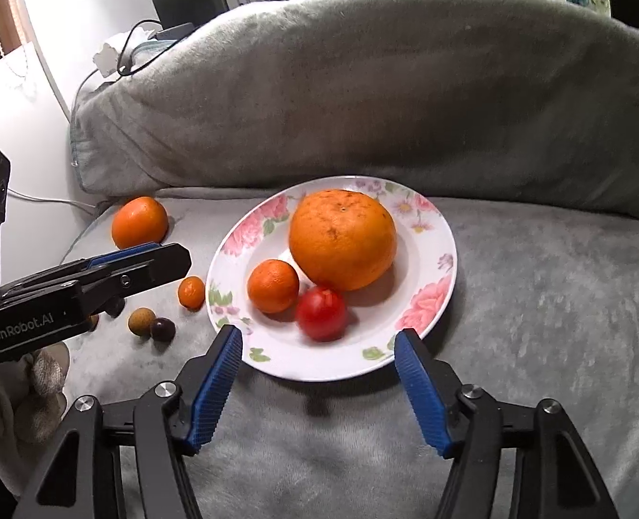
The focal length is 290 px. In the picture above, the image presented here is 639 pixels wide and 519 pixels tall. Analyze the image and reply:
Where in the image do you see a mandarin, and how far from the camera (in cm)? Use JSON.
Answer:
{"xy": [272, 285], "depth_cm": 19.0}

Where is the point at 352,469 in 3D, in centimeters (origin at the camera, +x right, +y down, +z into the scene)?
(1.8, 11.4, 12.9)

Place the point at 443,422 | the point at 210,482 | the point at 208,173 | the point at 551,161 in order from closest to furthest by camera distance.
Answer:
the point at 443,422 → the point at 210,482 → the point at 551,161 → the point at 208,173

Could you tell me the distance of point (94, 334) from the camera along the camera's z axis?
9.56 inches

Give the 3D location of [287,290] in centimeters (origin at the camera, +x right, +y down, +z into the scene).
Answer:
(-2.1, 2.0, 19.2)

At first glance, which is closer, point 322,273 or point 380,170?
point 322,273

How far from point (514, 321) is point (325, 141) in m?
0.210

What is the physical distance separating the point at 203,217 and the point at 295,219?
0.183 m

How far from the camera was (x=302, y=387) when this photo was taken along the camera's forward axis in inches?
6.70

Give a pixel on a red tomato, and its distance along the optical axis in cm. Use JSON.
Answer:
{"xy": [321, 312], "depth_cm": 17.4}

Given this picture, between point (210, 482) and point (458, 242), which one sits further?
point (458, 242)

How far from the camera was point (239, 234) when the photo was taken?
24.2 centimetres

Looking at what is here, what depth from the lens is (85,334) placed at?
0.805ft

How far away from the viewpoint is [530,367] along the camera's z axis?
0.137 m

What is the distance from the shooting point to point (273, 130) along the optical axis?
0.815 ft

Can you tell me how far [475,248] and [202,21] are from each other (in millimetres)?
1014

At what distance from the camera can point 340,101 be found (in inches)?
8.30

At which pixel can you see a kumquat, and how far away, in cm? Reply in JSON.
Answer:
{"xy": [190, 292], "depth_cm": 22.7}

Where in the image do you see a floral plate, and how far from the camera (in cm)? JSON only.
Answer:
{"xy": [428, 222], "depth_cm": 20.2}

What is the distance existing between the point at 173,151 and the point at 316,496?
372 mm

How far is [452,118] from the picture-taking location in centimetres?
19.7
